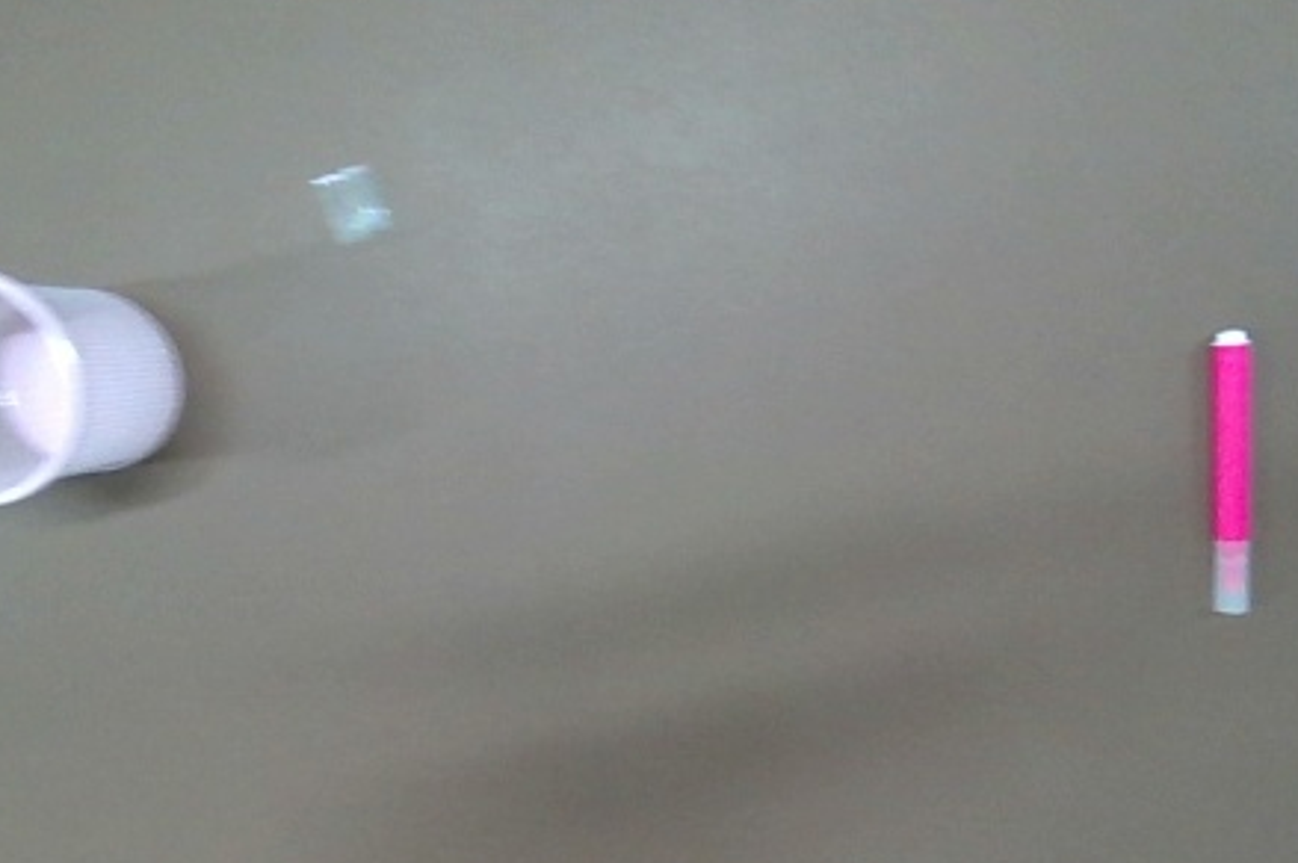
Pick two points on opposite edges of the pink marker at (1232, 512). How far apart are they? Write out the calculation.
Real size ≈ 13.1 cm
Edges: (1232, 332), (1232, 613)
Size in the image = 613 - 332 = 281 px
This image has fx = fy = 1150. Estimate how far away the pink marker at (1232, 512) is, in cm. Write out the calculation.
Distance from the camera = focal length · real size / size in the image = 1150 · 13.1 / 281 = 53.6 cm
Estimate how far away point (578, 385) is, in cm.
50.9
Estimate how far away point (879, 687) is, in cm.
54.7
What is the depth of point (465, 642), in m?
0.538
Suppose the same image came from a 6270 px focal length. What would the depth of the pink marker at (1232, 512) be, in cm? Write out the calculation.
Distance from the camera = focal length · real size / size in the image = 6270 · 13.1 / 281 = 292.3 cm
